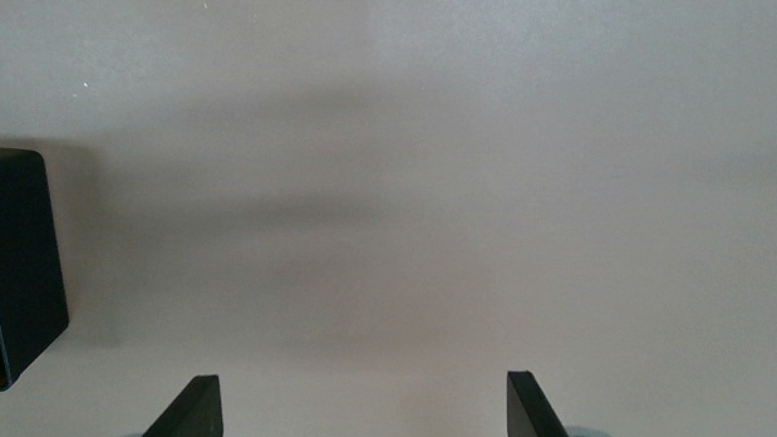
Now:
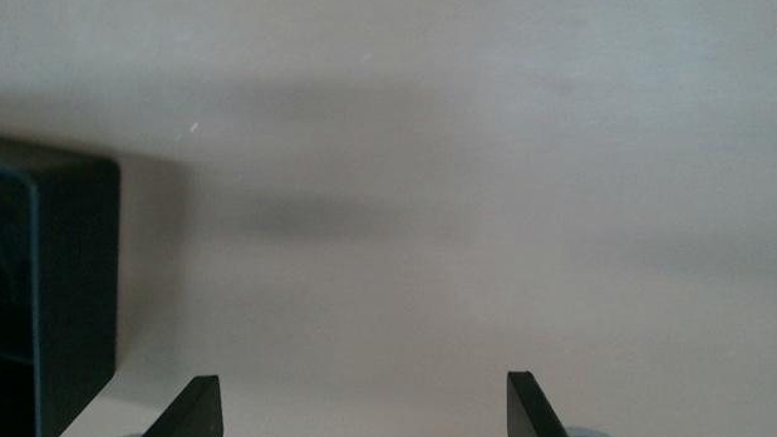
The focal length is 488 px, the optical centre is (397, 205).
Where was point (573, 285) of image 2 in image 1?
[404, 161]
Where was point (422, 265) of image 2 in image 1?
[286, 165]
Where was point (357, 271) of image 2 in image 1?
[238, 180]
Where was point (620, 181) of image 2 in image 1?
[419, 71]
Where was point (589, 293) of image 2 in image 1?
[418, 165]
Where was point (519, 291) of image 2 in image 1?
[364, 174]
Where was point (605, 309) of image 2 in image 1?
[433, 176]
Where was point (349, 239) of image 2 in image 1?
[226, 154]
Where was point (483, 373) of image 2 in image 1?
[354, 245]
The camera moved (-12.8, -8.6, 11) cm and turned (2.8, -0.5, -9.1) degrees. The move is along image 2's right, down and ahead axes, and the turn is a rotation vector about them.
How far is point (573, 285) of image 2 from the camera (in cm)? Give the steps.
Same point in image 1: (404, 161)
Lens distortion: small
With the camera's turn undone = (404, 161) rotated by (-2.8, 0.5, 9.1) degrees = (413, 187)
Disparity in x = 413 - 573 = -160 px
Pixels from centre = 413 - 397 = 16 px
Depth = (focal length * move right - pixels from centre * move ahead) / disparity = (488 * (-12.8) - 16 * 11) / (-160) = (-6246.4 - 176) / (-160) = -6422.4 / (-160) = 40.1 cm
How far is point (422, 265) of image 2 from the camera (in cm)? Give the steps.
Same point in image 1: (286, 165)
Lens distortion: small
With the camera's turn undone = (286, 165) rotated by (-2.8, 0.5, 9.1) degrees = (297, 172)
Disparity in x = 297 - 422 = -125 px
Pixels from centre = 297 - 397 = -100 px
Depth = (focal length * move right - pixels from centre * move ahead) / disparity = (488 * (-12.8) - (-100) * 11) / (-125) = (-6246.4 - (-1100)) / (-125) = -5146.4 / (-125) = 41.2 cm
